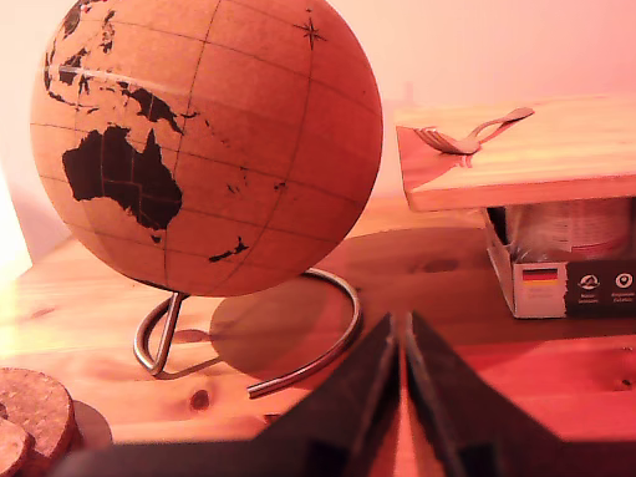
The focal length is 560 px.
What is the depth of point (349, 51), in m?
0.379
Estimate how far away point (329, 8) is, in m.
0.383
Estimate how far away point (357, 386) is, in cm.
9.5
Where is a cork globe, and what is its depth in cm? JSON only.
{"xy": [204, 121], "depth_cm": 32.5}
